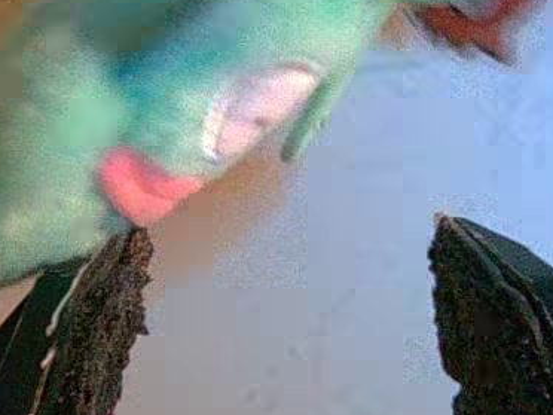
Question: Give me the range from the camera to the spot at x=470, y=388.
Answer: Around 0.10 meters.

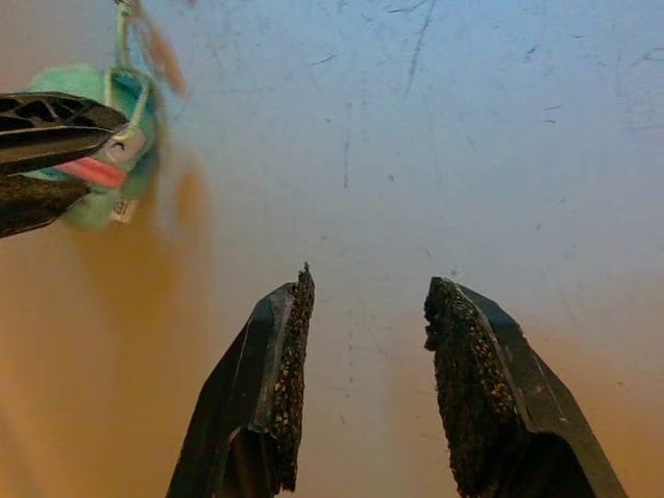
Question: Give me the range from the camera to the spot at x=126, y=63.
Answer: Around 0.23 meters.

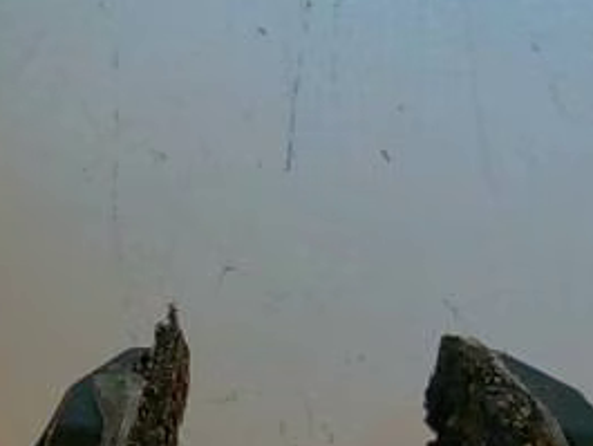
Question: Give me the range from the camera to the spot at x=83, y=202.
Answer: Around 0.20 meters.

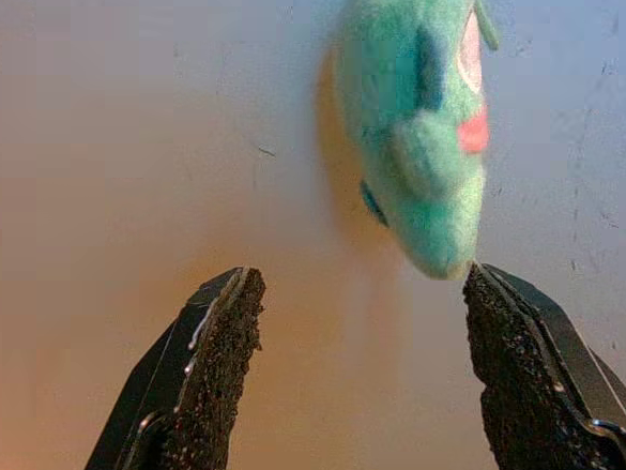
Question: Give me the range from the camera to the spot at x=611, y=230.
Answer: Around 0.16 meters.

